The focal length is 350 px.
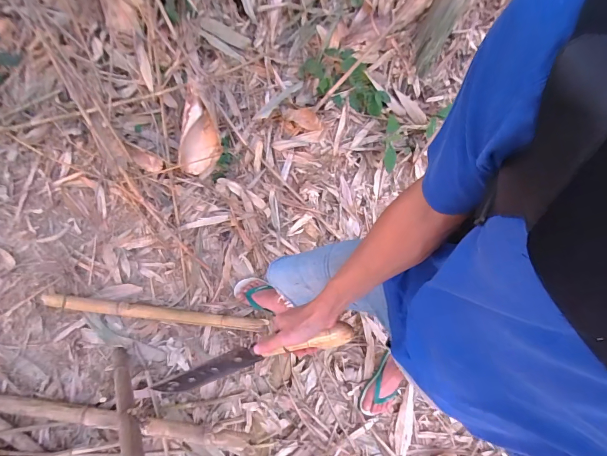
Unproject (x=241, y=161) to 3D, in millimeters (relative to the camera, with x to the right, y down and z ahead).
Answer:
(-237, -256, 1343)

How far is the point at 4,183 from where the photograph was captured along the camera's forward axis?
1474 millimetres

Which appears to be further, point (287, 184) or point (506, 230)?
point (287, 184)

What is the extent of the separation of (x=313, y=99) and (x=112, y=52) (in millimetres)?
837

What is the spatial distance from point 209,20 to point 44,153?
85.5cm

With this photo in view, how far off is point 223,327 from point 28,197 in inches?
39.00

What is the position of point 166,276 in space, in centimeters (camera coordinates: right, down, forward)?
(-52.6, 18.8, 134.4)

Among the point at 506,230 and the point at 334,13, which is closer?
the point at 506,230

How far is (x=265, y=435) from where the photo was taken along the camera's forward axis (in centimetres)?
121.5

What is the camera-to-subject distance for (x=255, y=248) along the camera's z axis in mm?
1347

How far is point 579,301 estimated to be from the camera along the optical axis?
0.529 ft

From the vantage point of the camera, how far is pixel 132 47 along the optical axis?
145.8cm

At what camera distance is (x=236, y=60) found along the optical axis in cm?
136.5

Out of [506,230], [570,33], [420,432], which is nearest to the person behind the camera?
[570,33]

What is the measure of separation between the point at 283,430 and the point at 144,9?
1.676 meters

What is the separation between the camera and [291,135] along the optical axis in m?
1.360

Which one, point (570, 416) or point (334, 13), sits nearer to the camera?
point (570, 416)

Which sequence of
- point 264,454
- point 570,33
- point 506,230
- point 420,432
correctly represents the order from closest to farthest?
point 570,33, point 506,230, point 264,454, point 420,432

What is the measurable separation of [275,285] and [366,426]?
812mm

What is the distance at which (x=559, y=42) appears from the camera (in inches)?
7.25

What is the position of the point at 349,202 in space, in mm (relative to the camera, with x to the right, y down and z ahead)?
(181, -102, 1380)

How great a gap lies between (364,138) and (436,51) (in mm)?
409

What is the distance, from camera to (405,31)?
51.80 inches
